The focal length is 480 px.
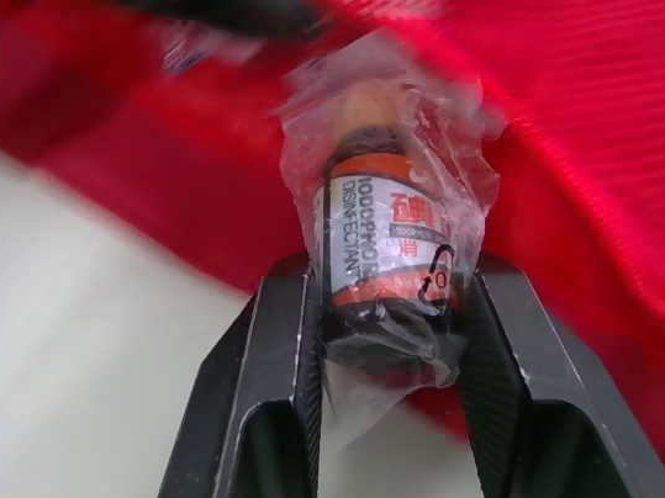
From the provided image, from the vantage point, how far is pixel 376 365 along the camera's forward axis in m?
0.078

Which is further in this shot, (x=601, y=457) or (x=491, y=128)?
(x=491, y=128)

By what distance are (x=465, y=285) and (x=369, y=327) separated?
18mm

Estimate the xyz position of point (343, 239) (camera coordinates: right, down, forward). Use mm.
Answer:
(2, -2, 80)

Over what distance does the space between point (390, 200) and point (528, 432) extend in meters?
0.040

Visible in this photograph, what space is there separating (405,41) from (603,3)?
6.4cm

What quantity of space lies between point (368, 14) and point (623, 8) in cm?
7.1

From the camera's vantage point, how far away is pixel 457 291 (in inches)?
3.07

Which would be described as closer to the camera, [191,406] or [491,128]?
[191,406]

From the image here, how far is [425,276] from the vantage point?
76 millimetres

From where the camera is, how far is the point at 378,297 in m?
0.074

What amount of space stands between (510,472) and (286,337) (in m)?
0.035

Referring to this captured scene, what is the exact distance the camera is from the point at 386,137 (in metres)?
0.087

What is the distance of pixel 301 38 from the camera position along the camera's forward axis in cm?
10.7

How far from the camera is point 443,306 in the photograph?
76mm

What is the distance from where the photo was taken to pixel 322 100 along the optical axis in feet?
0.317

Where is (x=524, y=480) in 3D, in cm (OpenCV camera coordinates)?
(2.6, 3.1, 6.5)

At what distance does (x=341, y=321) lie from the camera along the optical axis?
75 millimetres

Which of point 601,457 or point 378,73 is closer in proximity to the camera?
point 601,457

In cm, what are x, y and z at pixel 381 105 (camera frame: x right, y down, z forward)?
(0.9, -2.7, 9.0)

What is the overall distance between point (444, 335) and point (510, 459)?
19 mm
